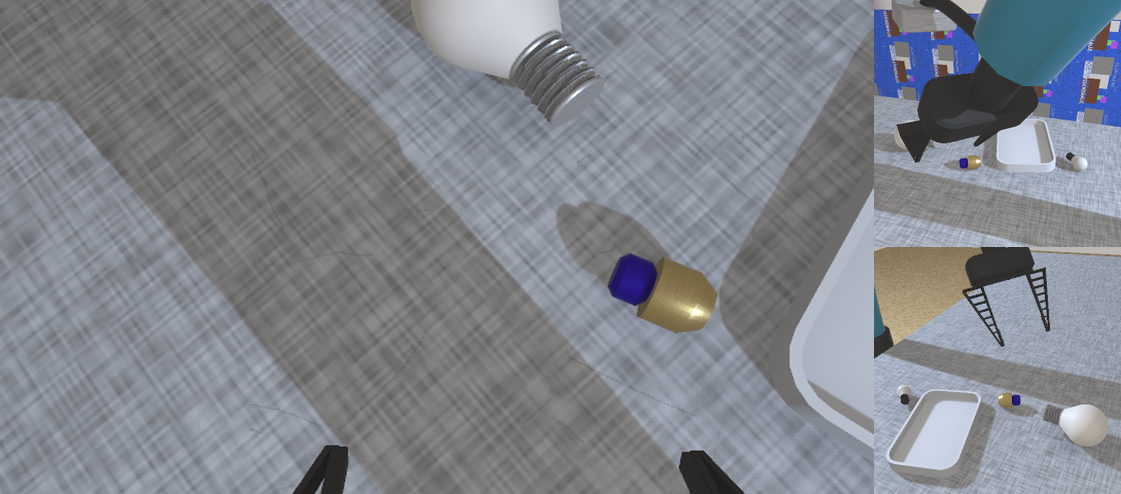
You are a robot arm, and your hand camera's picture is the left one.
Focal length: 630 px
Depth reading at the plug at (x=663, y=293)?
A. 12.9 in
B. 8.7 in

B

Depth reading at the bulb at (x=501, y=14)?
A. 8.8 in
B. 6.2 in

A

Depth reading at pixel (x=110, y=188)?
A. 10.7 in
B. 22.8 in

A

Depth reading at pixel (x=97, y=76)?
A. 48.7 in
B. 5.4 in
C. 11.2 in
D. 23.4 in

C

